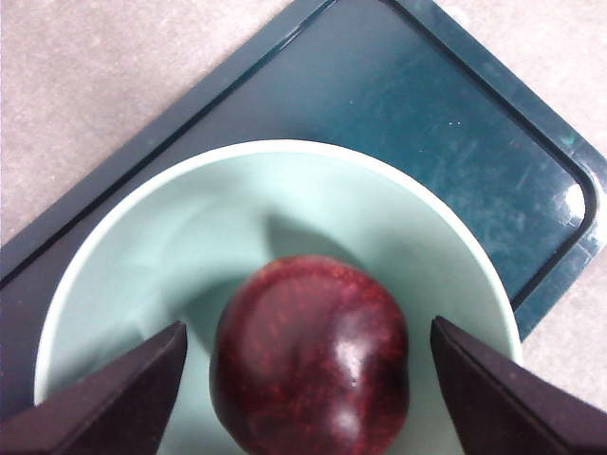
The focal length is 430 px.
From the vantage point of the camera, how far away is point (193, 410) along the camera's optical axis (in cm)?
15.5

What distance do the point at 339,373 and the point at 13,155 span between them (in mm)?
159

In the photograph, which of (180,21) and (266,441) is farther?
(180,21)

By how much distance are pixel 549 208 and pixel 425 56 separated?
83 mm

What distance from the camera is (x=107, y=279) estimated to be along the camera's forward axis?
12.2 centimetres

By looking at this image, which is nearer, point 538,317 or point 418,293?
point 418,293

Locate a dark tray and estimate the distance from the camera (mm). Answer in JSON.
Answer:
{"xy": [455, 124], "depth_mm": 183}

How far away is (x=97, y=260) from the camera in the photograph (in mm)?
115

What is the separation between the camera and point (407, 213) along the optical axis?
126 millimetres

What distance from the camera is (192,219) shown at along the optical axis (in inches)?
5.50

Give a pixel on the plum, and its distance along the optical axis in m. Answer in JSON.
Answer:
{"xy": [312, 355], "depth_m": 0.106}

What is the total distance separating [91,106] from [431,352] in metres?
0.163

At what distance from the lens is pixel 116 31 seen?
0.187m

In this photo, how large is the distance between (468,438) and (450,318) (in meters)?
0.038

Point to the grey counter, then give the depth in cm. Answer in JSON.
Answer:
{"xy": [86, 77], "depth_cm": 18.3}

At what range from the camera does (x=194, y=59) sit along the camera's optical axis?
18.6 cm

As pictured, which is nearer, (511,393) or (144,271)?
(511,393)

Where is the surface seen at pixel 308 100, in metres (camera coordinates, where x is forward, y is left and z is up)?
(0.183, 0.001, 0.054)

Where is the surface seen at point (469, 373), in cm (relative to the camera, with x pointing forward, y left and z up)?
(9.7, -3.5, -3.3)

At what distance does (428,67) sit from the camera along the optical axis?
18.8cm

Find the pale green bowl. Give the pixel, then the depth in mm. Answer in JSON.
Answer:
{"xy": [143, 257], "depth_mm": 132}
